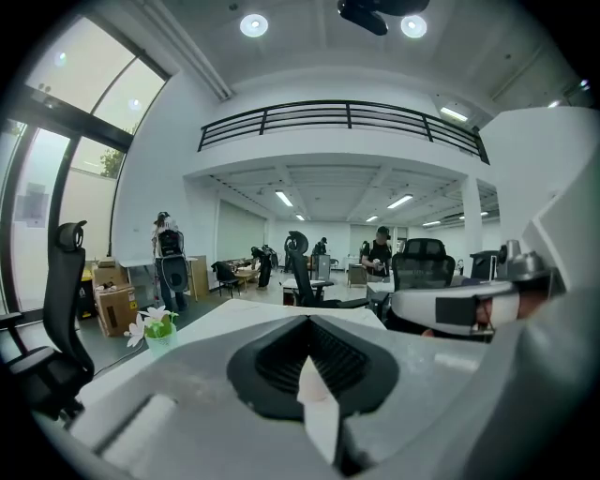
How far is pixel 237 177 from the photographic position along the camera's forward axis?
2.997 metres

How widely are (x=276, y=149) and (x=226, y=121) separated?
173.9 cm

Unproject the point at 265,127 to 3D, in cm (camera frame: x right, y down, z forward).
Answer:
(-67.7, -208.5, 207.9)

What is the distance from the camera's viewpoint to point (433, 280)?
875mm

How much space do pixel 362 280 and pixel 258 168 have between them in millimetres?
4230

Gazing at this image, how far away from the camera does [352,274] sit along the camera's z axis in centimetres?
434.0

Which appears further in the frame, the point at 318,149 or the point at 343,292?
the point at 343,292

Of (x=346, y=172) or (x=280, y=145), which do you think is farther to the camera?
(x=346, y=172)

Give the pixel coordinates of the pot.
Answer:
(157,327)

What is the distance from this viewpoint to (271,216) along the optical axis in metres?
5.285

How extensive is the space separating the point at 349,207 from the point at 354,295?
2944 mm

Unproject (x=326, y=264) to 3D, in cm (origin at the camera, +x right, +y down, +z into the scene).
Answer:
(74.0, 67.1, 444.9)

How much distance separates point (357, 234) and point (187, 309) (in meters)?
5.160

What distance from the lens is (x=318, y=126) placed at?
6.419 ft

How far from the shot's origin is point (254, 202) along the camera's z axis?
495.9 centimetres

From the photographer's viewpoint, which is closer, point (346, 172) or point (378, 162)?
point (378, 162)

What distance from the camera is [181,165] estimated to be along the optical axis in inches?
82.62

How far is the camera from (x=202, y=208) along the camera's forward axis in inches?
112.42
